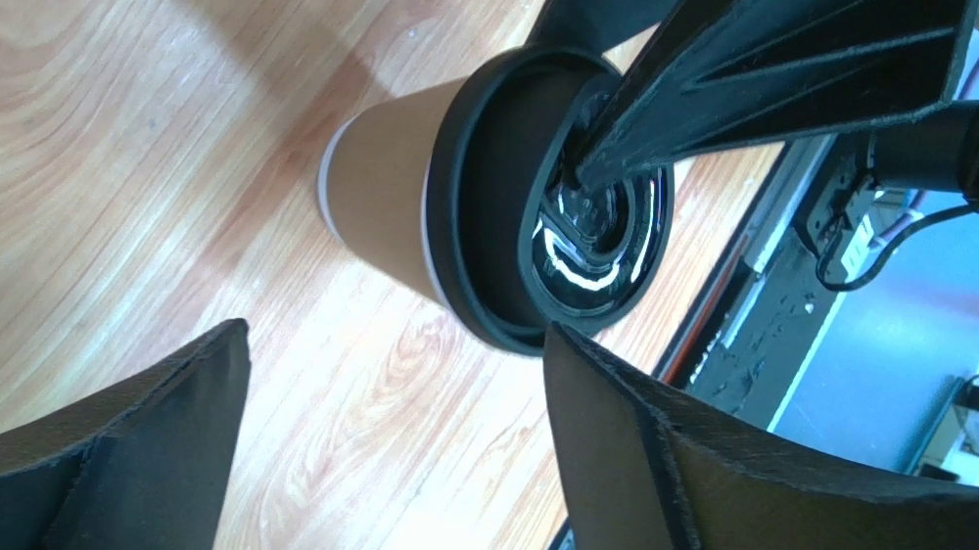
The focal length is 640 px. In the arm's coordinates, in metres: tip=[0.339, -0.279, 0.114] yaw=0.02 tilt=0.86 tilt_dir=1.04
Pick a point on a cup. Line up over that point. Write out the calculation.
Cup: at (388, 198)
Going straight down, the gripper lands at: (252, 269)
Gap right in the picture: about 0.021 m
Gap up in the picture: about 0.031 m
Picture right, in the arm's axes = (cos(yaw), sin(yaw)) = (cos(0.02), sin(0.02)) = (1.000, 0.020)
Picture up, in the arm's axes = (-sin(yaw), cos(yaw)) = (-0.020, 1.000)
Move = gap right * picture right + gap up * picture up = 0.021 * (1.000, 0.020) + 0.031 * (-0.020, 1.000) = (0.020, 0.031) m
Target = tip + move = (0.339, -0.279) + (0.020, 0.031) = (0.359, -0.248) m
Length of the move = sqrt(0.020^2 + 0.031^2) = 0.037 m
Lined up already (within 0.02 m)? 0.037 >= 0.02, so no
